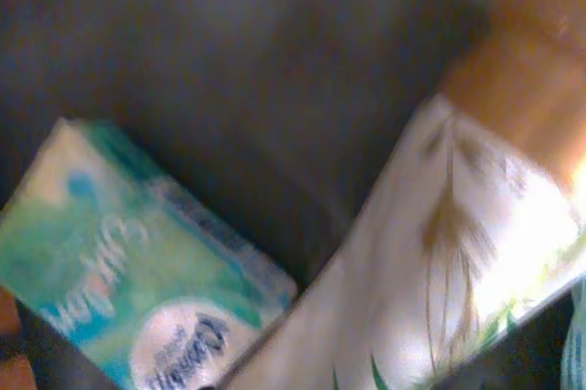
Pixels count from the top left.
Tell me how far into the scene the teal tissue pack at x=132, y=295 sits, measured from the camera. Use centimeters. about 11.5 centimeters
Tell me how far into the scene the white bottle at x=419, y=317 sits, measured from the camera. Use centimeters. about 8.2 centimeters
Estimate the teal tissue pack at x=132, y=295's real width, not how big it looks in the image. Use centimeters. about 5.0 centimeters
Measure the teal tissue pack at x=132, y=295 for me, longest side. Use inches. about 2.8 inches
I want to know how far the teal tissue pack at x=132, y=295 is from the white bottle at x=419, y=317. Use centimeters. about 7.6 centimeters
